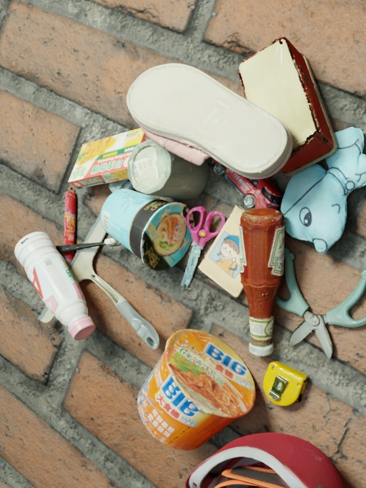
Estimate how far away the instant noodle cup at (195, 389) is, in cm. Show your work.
Opposite edges: (224, 342), (168, 446)
True span ≈ 16.9 cm
Span in pixels = √((224 − 168)² + (446 − 342)²) = 118 px
Focal length ≈ 620 px
Depth = focal length × true span ÷ span in pixels = 620 × 16.9 ÷ 118 = 88.8 cm
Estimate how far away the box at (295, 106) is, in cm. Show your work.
Opposite edges: (262, 49), (317, 162)
True span ≈ 16.8 cm
Span in pixels = √((317 − 262)² + (162 − 49)²) = 126 px
Depth = focal length × true span ÷ span in pixels = 620 × 16.8 ÷ 126 = 82.7 cm
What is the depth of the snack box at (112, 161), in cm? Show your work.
Opposite edges: (68, 182), (142, 130)
True span ≈ 14.6 cm
Span in pixels = √((142 − 68)² + (182 − 130)²) = 90 px
Depth = focal length × true span ÷ span in pixels = 620 × 14.6 ÷ 90 = 100.6 cm
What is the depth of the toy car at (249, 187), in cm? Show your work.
Opposite edges: (214, 171), (282, 194)
True span ≈ 10.3 cm
Span in pixels = √((282 − 214)² + (194 − 171)²) = 72 px
Depth = focal length × true span ÷ span in pixels = 620 × 10.3 ÷ 72 = 88.7 cm
